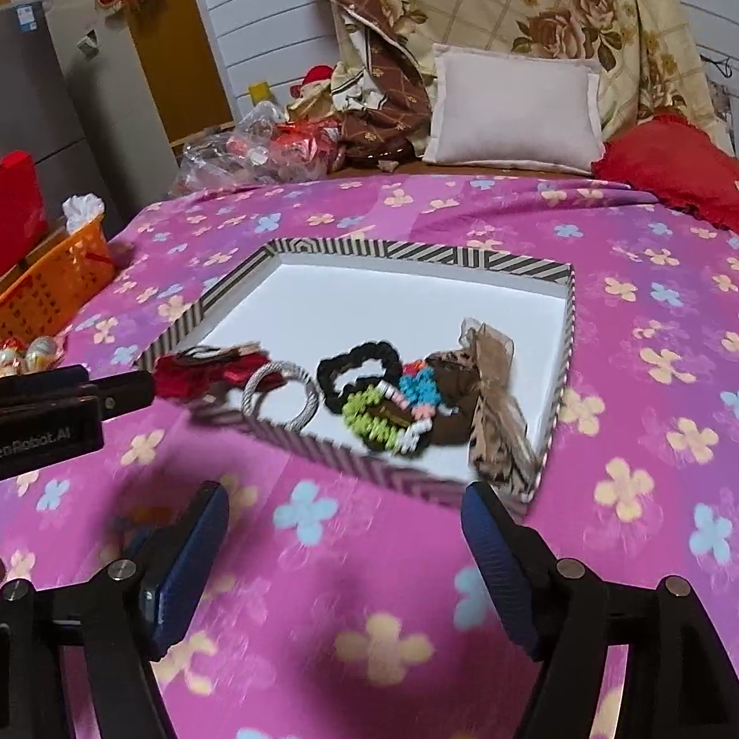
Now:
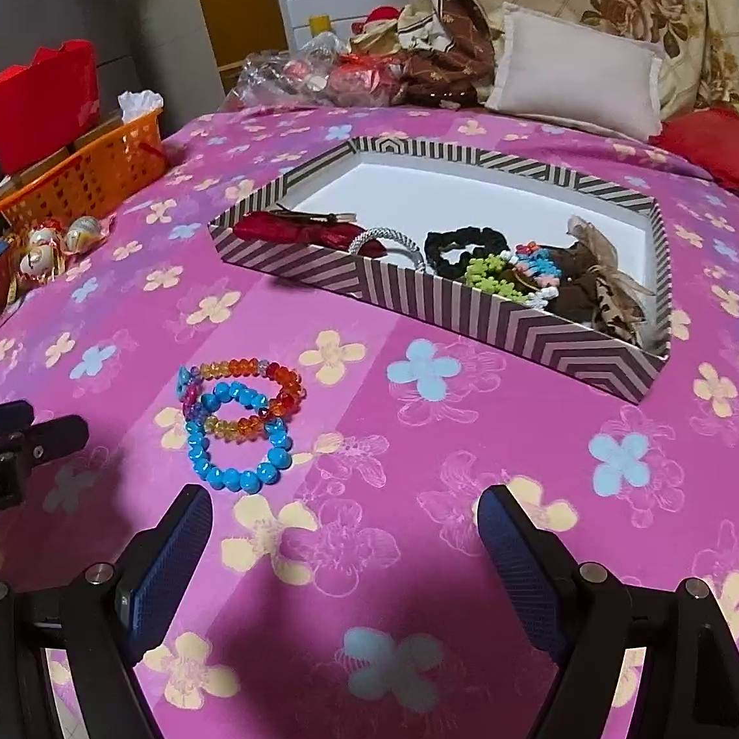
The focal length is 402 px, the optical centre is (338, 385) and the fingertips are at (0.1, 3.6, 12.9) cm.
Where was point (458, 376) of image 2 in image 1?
[334, 518]
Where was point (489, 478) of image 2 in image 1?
[351, 615]
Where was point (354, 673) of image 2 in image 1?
out of view
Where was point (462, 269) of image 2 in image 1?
[343, 404]
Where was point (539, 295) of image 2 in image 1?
[410, 431]
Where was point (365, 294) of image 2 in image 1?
[259, 437]
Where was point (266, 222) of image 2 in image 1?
[170, 372]
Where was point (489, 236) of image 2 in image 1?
[384, 349]
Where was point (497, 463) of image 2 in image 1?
[360, 601]
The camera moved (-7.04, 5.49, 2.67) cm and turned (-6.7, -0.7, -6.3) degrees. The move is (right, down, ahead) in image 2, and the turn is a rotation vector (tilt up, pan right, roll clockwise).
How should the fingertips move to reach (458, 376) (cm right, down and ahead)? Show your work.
Same point in image 1: (334, 518)
Lens distortion: small
Without the rotation = (334, 518) rotated by (6.7, 0.7, 6.3) degrees = (327, 467)
Disparity in x = 327 − 458 = -131 px
Pixels from centre = 327 − 338 = -11 px
Depth = (focal length × move right − pixels from centre × move ahead) / disparity = (402 × (-7.04) − (-11) × 2.67) / (-131) = (-2830.08 − (-29.37)) / (-131) = -2800.71 / (-131) = 21.4 cm
Right of the camera ≈ 6.6 cm
Down from the camera ≈ -0.5 cm
Offset = (right, down, depth) − fingertips = (6.6, -0.5, 21.4) − (0.1, 3.6, 12.9) = (6.5, -4.1, 8.5) cm
Would the fingertips close on that exact spot? no
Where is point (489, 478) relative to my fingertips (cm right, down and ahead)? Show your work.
Same point in image 1: (351, 615)
Lens distortion: too large to triangulate
Depth ≈ 16.8 cm
Right of the camera ≈ 6.8 cm
Down from the camera ≈ 4.1 cm
Offset = (right, down, depth) − fingertips = (6.8, 4.1, 16.8) − (0.1, 3.6, 12.9) = (6.7, 0.5, 3.9) cm
Would the fingertips close on that exact spot? no
